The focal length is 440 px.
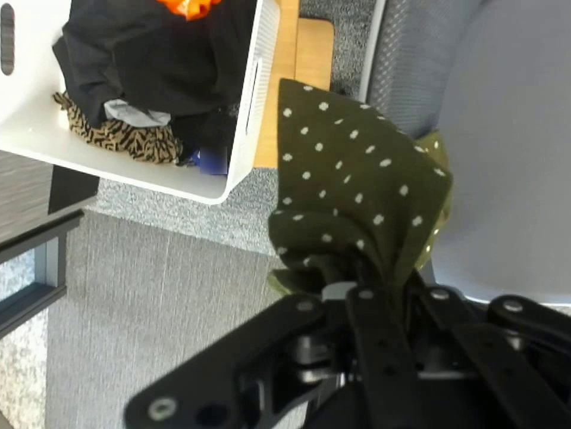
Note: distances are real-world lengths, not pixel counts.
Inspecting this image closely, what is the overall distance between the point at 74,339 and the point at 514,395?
2019 millimetres

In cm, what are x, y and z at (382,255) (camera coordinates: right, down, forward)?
(3.5, 1.5, 15.4)

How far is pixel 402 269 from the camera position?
150 millimetres

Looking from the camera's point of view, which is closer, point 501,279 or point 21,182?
point 501,279

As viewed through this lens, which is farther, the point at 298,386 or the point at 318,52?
the point at 318,52

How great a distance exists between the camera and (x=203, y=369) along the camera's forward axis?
3.76 inches

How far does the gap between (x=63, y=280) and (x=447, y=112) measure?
1617 mm

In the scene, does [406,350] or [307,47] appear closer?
[406,350]

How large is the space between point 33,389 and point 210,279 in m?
1.03

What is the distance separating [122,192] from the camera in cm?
157.7

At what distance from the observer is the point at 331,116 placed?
0.587 feet

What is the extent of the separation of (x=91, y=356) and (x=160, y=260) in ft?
1.87

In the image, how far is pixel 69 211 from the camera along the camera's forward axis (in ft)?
4.80

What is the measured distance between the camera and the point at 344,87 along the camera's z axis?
1365 millimetres

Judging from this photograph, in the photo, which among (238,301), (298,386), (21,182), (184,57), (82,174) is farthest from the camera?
(238,301)

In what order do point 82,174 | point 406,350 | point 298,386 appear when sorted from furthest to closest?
1. point 82,174
2. point 298,386
3. point 406,350

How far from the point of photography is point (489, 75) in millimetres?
569

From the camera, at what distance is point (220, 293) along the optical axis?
64.33 inches

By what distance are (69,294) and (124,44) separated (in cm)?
141.5

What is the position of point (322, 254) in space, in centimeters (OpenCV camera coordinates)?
(1.4, 1.5, 16.4)

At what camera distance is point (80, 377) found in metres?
1.87

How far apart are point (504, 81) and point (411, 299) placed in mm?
536

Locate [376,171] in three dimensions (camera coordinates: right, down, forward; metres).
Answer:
(0.035, -0.016, 0.165)
